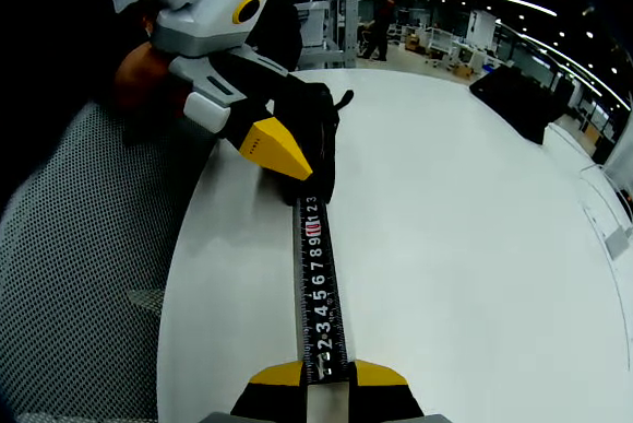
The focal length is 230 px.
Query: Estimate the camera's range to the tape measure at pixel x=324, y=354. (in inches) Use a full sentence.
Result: The tape measure at pixel x=324, y=354 lies at roughly 4.2 inches from the camera.
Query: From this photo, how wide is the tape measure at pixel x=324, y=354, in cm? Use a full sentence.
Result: Width-wise, the tape measure at pixel x=324, y=354 comes in at 2.3 centimeters.
